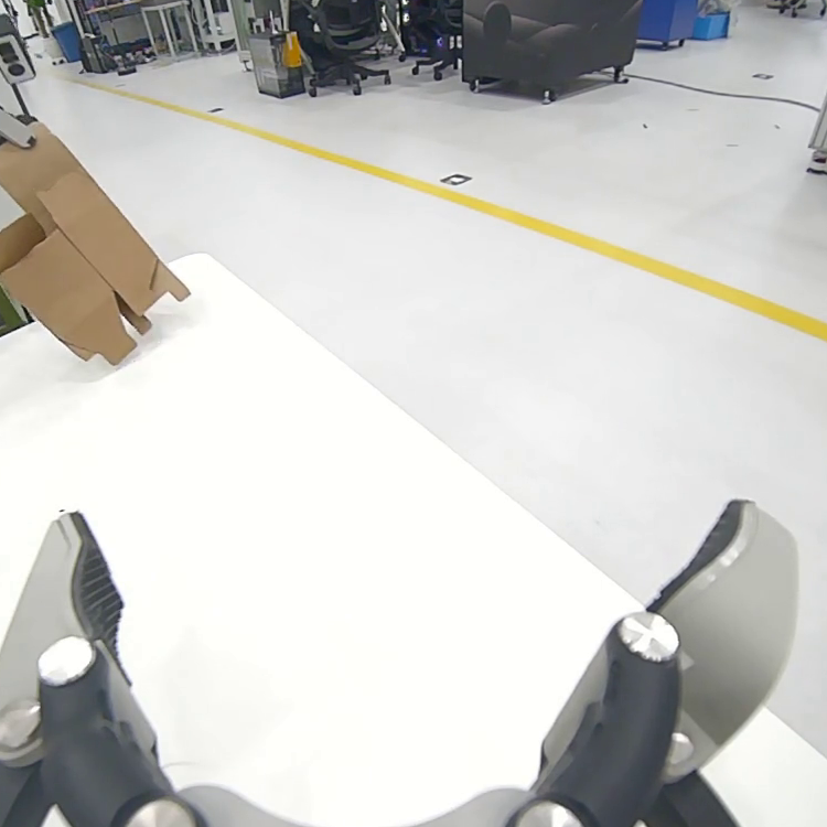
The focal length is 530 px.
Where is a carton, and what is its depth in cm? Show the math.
Pixel: (72, 257)
Edge pixels: (11, 295), (115, 206)
Span in the image = √((115 - 11)² + (295 - 206)²) = 137 px
Physical span ≈ 14.9 cm
Depth = focal length · physical span / span in the image = 530 · 14.9 / 137 = 57.6 cm
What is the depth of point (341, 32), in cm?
283.7
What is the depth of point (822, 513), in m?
1.089
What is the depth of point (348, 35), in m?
2.873
